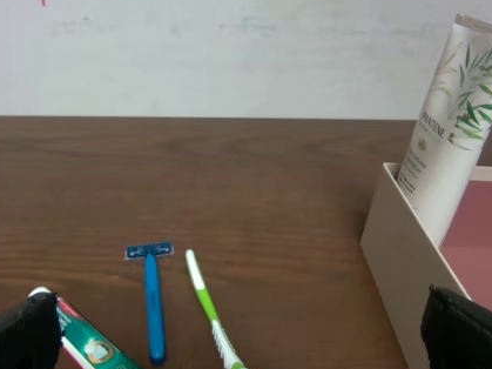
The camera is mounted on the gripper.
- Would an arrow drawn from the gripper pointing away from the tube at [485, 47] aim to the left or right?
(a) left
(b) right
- a
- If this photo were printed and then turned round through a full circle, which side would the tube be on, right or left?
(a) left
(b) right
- b
